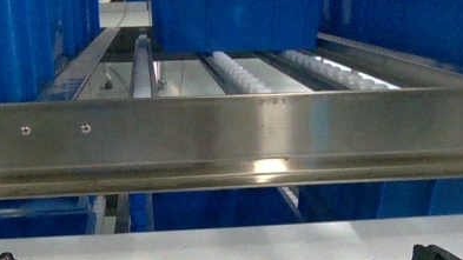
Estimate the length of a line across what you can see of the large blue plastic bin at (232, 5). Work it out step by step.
Actual size ≈ 33.0 cm
Opposite edges: (153, 6), (321, 4)
Apparent size = √((321 - 153)² + (6 - 4)²) = 168 px
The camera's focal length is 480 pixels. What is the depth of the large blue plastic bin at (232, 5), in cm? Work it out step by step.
Depth = focal length × actual size / apparent size = 480 × 33.0 / 168 = 94.3 cm
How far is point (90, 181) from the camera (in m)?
0.480
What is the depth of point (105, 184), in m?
0.483
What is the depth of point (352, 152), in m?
0.494
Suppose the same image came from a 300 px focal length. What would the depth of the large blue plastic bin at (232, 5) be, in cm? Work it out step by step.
Depth = focal length × actual size / apparent size = 300 × 33.0 / 168 = 58.9 cm
